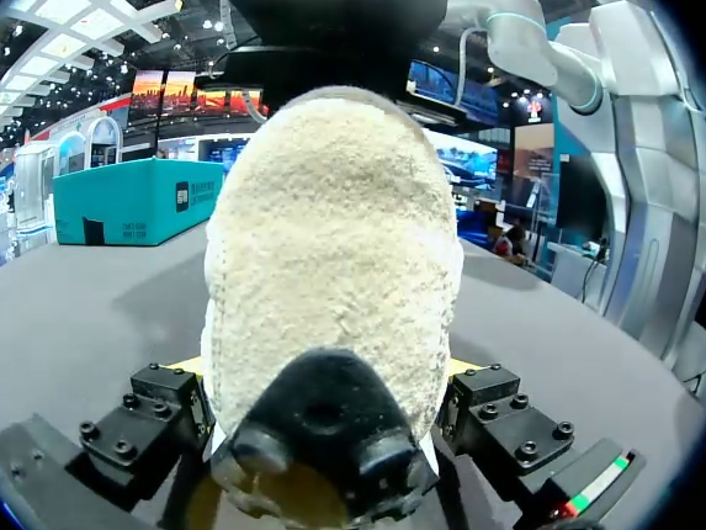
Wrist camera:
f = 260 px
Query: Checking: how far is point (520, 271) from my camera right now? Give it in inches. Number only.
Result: 14.5
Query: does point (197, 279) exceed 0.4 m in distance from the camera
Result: nope
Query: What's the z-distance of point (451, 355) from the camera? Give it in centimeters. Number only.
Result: 16.2
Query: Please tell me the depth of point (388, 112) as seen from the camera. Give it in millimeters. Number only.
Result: 64
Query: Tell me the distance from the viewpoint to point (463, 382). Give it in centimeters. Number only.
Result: 6.8
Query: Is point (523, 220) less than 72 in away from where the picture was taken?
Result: nope
